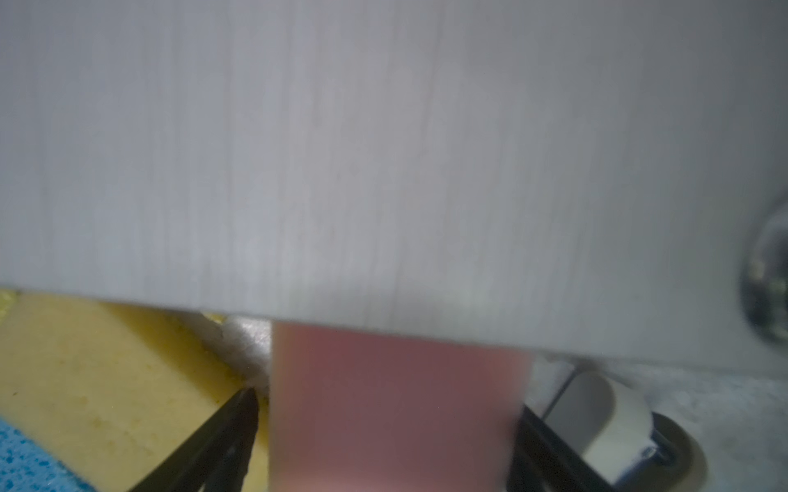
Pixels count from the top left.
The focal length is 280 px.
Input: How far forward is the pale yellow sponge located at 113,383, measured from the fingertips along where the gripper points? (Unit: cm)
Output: ~1.3 centimetres
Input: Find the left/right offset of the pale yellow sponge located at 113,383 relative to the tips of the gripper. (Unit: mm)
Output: 107 millimetres left
